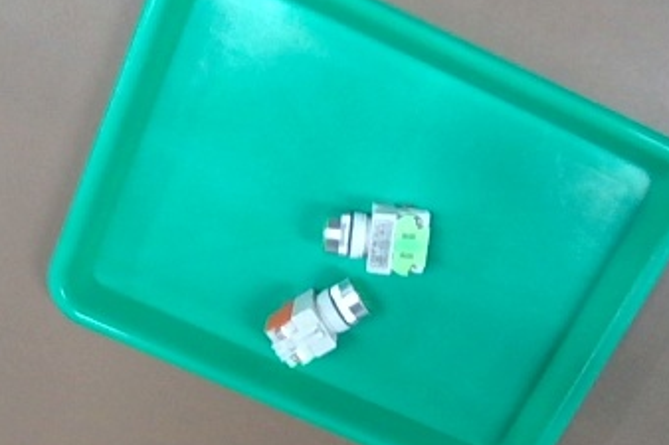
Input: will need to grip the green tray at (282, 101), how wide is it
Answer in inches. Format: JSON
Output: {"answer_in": 13.2}
